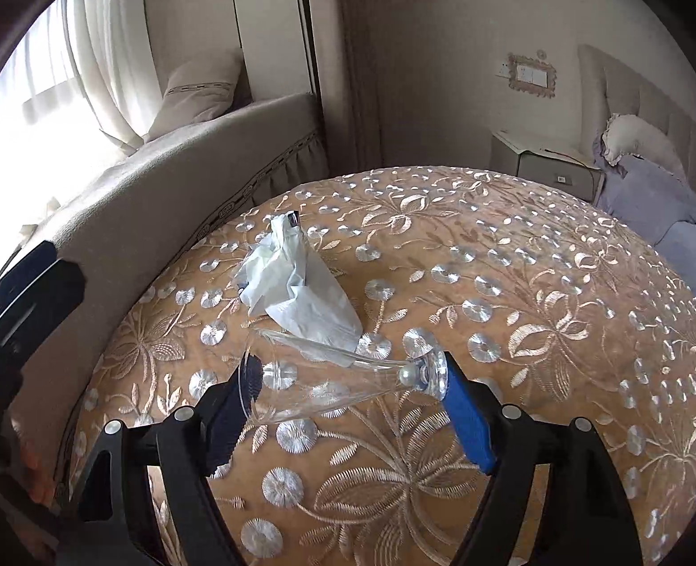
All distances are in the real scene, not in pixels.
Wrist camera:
Between point (382, 280) and point (327, 468), what's the distance? Round it.
Answer: The distance is about 6 inches.
From where the camera stands, is point (327, 468) or point (354, 247) closer?
Answer: Point (327, 468), it seems.
What's the spatial distance between point (258, 198) and point (127, 315)? Round it.
Answer: About 14 inches, straight-line.
Would you say point (258, 198) lies more than 50 inches from where the camera is? True or false?
Answer: false
What depth would a depth sensor at the camera report for point (382, 280)? Round it.
Answer: 9 inches.
Please determine how far apart point (354, 247) and point (210, 359) are. Round it.
Answer: It's about 6 inches.
Which one is more in the foreground, point (210, 359) or point (127, 315)?
Answer: Point (210, 359) is closer.
